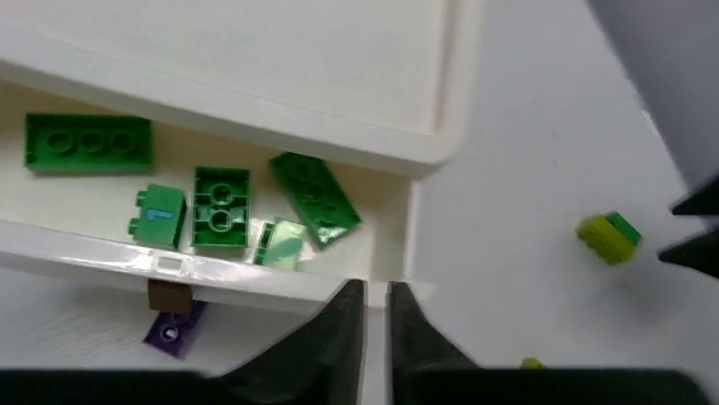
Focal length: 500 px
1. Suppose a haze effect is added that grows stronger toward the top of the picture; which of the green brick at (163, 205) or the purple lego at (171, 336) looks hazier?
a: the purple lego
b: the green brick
b
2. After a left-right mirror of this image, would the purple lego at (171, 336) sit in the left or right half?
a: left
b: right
b
